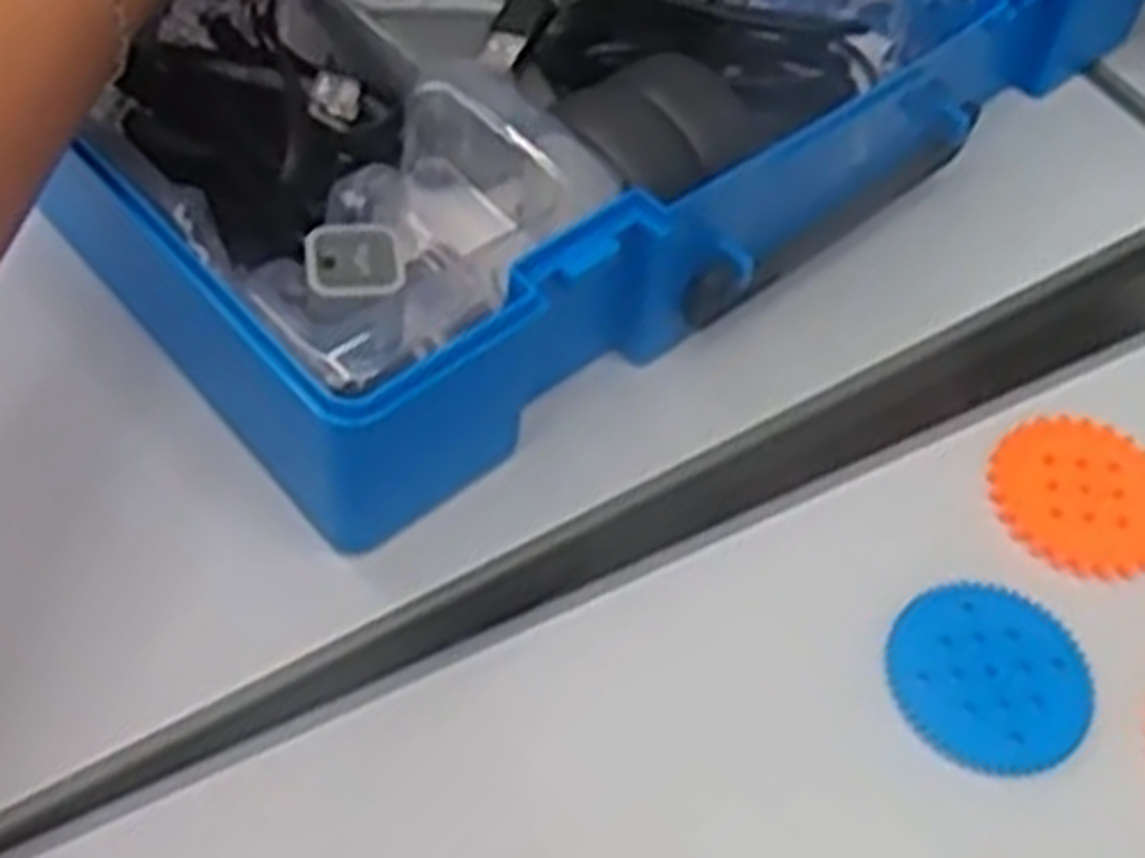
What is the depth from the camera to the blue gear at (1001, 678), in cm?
40.9
